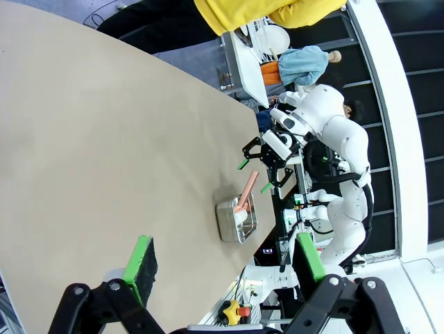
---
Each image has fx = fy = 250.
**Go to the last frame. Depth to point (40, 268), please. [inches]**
8.7

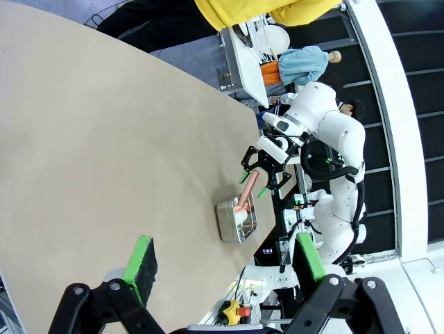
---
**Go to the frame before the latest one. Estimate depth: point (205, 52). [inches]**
127.3

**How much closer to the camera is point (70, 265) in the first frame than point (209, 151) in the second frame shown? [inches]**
16.8

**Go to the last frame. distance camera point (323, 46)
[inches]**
159.1

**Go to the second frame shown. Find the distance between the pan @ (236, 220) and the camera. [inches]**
26.2

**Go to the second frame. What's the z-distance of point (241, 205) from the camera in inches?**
26.5

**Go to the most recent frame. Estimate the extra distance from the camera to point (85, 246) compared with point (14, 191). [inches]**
3.1

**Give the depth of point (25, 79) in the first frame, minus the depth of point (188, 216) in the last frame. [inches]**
-12.0

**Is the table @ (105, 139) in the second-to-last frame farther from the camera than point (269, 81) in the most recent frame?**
No

